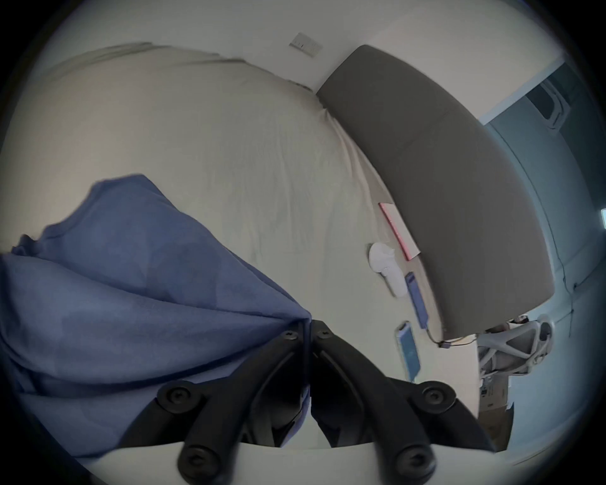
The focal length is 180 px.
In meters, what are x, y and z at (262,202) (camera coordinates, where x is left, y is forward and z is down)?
(0.046, 0.192, -0.045)

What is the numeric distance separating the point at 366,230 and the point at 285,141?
189mm

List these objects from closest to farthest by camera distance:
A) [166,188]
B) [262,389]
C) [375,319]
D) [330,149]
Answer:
[262,389] → [166,188] → [375,319] → [330,149]

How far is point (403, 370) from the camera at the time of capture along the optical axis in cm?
18.6

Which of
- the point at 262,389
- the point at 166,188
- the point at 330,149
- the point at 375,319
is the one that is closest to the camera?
the point at 262,389

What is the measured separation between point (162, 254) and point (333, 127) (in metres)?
0.419

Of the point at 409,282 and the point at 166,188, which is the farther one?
the point at 409,282

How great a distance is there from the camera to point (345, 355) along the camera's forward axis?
0.068m

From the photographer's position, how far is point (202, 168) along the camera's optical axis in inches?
6.78

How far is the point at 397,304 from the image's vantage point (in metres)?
0.228

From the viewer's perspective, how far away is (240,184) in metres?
0.188

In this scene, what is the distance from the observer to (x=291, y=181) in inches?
8.87

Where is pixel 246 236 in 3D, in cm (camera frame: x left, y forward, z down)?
(5.5, 16.8, -0.7)

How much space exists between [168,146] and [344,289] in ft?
0.906

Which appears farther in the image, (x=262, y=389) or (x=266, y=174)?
(x=266, y=174)

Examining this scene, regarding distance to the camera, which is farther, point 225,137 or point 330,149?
point 330,149

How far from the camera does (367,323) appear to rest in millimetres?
190

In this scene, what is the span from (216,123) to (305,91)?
0.371 meters

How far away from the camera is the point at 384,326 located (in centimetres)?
20.2

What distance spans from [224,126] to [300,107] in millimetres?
220

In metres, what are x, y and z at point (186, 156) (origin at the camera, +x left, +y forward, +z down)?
(0.138, 0.167, -0.103)

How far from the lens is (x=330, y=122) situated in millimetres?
374

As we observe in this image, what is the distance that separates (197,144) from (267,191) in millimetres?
115
